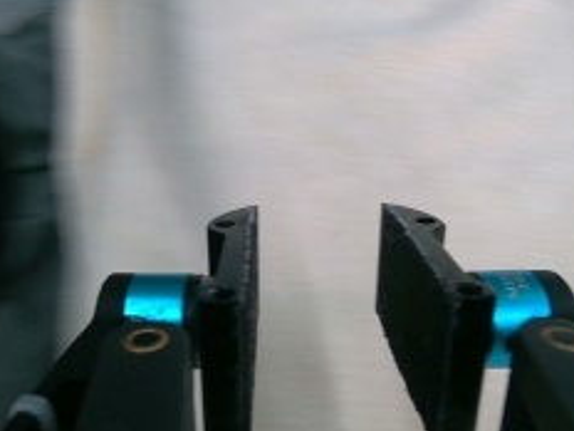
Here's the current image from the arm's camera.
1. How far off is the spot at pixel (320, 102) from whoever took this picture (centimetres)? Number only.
22.7
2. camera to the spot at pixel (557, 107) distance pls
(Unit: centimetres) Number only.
22.7
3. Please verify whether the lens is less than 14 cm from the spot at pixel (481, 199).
No
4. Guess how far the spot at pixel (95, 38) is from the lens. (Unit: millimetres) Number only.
247
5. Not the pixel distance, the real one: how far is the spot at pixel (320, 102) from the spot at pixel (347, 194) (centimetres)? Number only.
4.8
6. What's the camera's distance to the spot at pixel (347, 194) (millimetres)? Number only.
201
